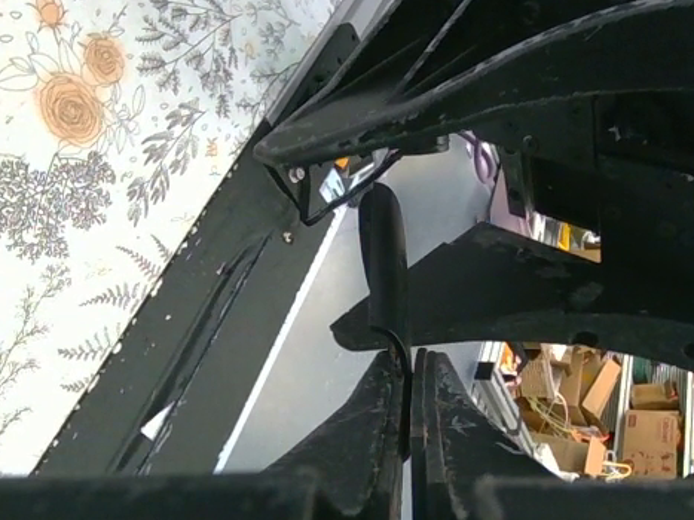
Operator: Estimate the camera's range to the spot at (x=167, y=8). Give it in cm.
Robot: Approximately 45.8 centimeters
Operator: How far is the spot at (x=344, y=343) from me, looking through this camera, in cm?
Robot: Approximately 20.8 centimeters
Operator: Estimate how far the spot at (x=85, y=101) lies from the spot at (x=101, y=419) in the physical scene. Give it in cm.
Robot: Approximately 19.0 centimeters
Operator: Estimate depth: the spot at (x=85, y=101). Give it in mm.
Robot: Approximately 402 millimeters
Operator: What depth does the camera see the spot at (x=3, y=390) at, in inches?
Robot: Approximately 13.9 inches
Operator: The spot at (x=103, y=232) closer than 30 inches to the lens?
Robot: Yes
